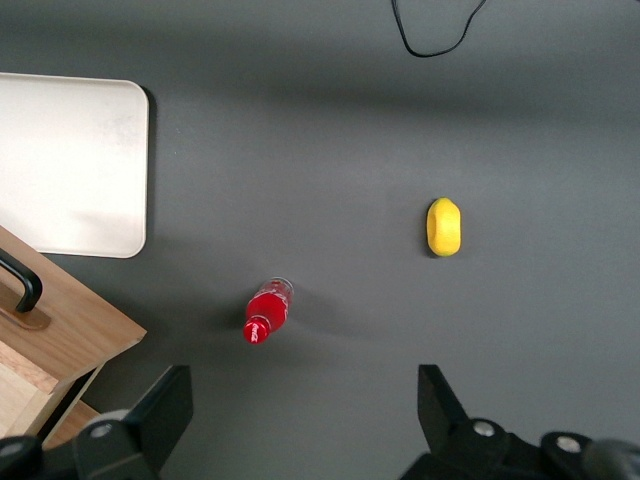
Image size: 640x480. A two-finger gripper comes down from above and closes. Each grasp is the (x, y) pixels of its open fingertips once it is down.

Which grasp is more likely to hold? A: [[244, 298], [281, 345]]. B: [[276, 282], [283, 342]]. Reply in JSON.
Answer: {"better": "A", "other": "slips"}

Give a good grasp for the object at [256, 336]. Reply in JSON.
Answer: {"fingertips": [[231, 320], [289, 319]]}

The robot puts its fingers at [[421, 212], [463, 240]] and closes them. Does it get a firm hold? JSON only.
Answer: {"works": true}

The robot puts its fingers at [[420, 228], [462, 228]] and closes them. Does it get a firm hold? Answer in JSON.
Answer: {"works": true}

